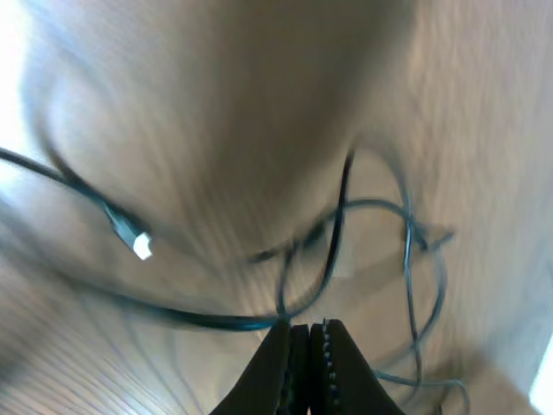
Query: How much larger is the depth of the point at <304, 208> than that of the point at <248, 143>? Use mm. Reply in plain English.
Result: Subtracting the depth of the point at <248, 143> from that of the point at <304, 208> gives 46 mm.
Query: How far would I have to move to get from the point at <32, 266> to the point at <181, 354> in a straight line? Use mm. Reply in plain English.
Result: Going straight from the point at <32, 266> to the point at <181, 354> covers 137 mm.
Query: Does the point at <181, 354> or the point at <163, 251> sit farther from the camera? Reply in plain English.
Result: Of the point at <181, 354> and the point at <163, 251>, the one sitting further away is the point at <181, 354>.
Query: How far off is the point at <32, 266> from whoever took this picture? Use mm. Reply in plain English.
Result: Measured from the camera, the point at <32, 266> is 223 mm away.
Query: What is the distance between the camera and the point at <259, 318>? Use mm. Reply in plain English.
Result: The depth of the point at <259, 318> is 327 mm.
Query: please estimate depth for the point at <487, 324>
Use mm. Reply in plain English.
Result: Along the camera's viewing axis, the point at <487, 324> is 569 mm out.
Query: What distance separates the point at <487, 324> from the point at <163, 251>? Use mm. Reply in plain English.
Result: The point at <487, 324> and the point at <163, 251> sit about 544 mm from each other.
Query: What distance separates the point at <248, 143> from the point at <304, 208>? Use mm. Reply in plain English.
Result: Measured in 3D, the distance from the point at <248, 143> to the point at <304, 208> is 72 mm.
